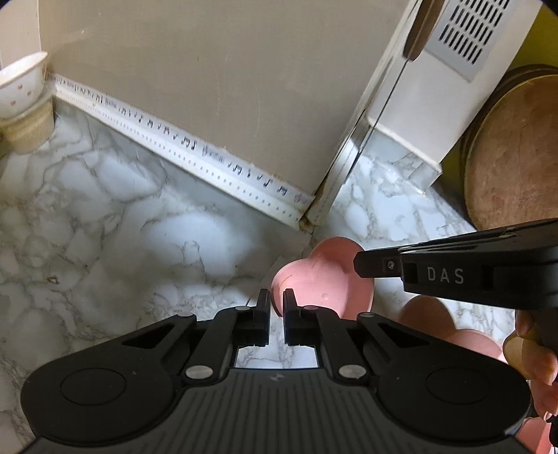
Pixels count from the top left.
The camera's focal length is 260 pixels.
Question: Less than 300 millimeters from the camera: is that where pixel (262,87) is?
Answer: Yes.

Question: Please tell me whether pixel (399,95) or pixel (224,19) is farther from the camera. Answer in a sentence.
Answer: Of pixel (399,95) and pixel (224,19), the one with the larger depth is pixel (399,95).

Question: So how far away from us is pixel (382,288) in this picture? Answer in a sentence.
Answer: From where the picture was taken, pixel (382,288) is about 269 millimeters away.

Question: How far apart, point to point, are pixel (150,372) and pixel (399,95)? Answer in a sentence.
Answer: The vector from pixel (150,372) to pixel (399,95) has a length of 409 millimeters.

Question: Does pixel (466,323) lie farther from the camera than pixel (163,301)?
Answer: Yes.

